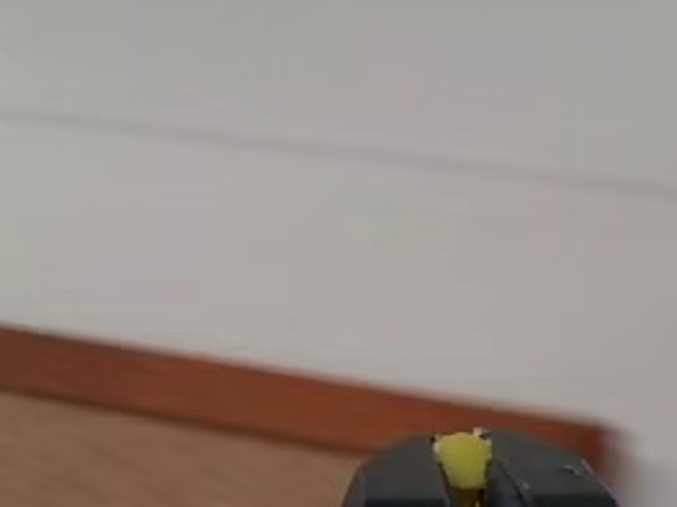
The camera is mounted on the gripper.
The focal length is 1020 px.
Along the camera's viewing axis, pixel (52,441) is 22 cm out.
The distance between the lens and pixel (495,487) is 8 cm.
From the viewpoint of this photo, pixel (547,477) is 8 cm away.
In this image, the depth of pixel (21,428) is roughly 22 cm.
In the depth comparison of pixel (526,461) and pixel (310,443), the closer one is pixel (526,461).
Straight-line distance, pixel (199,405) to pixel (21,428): 4 cm.
